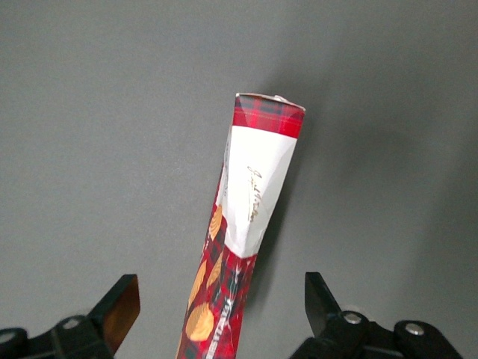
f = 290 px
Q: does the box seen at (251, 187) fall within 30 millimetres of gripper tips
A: no
